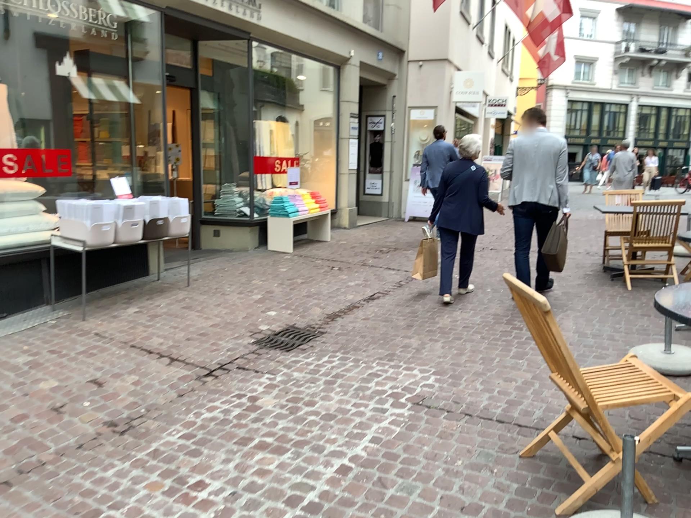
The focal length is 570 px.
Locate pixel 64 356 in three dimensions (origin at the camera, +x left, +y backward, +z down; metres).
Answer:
(2.04, -4.27, 0.72)

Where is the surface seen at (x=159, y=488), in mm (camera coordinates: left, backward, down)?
(824, -2623, 1047)

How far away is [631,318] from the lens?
4.61 m

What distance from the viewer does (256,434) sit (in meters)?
3.07

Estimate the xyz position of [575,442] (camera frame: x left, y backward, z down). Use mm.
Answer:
(-1124, -2746, 876)

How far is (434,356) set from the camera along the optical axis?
13.3ft

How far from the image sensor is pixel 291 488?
8.38 feet

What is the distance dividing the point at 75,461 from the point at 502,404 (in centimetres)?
228

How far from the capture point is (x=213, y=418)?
10.8 feet

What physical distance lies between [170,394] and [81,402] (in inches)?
20.9

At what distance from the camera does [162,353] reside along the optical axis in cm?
434

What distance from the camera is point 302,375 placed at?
3844 mm

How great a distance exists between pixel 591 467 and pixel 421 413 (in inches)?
36.2

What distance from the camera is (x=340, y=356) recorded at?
414 cm

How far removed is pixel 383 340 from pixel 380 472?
1844 millimetres

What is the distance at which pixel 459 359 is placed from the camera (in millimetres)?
3961

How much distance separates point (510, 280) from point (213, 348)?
2.69m

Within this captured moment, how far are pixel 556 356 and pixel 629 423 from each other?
1.19ft
